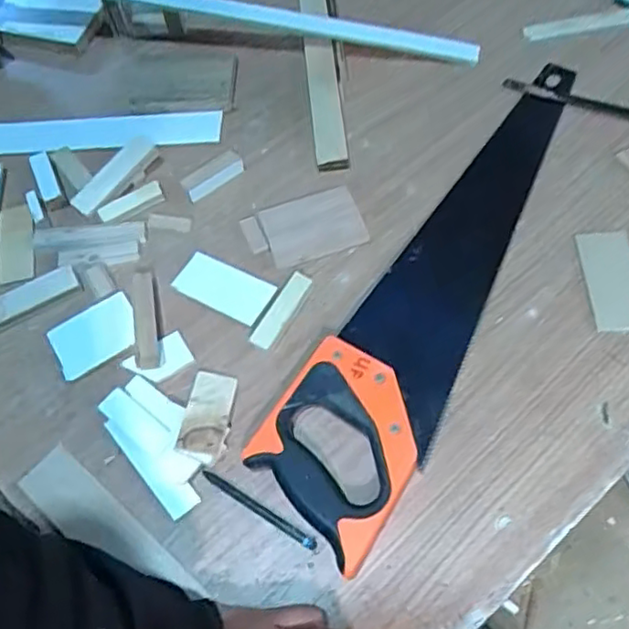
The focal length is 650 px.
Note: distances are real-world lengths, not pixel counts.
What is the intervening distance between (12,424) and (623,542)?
1036 mm

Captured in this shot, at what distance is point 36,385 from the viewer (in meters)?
0.557

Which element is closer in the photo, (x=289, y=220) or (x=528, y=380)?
(x=528, y=380)

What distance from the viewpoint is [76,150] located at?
0.688 metres

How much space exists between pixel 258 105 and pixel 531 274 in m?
0.340

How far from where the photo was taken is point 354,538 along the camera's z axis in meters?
0.446

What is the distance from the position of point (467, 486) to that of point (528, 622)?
2.536ft

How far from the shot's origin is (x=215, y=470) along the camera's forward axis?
0.498m

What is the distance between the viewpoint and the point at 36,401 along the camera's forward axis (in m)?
0.549

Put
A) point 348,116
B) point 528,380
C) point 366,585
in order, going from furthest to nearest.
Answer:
point 348,116 → point 528,380 → point 366,585

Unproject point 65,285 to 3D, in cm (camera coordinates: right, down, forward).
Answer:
(-22.6, -2.6, 59.1)

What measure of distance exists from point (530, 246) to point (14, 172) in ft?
1.753

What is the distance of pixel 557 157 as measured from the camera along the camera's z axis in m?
0.621

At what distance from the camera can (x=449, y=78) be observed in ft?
2.282

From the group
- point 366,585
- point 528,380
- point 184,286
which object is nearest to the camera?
point 366,585

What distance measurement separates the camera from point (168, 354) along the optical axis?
1.803 ft

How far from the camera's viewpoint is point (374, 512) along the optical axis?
0.459 metres

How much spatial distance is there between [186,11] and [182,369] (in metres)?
0.419

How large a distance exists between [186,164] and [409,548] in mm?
417

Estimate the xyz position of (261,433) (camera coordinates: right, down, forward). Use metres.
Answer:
(-0.041, 0.092, 0.503)

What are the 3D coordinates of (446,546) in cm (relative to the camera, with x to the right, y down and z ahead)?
(9.4, 16.4, 46.2)

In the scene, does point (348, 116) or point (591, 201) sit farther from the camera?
point (348, 116)

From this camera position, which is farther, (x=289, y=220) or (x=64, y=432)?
(x=289, y=220)
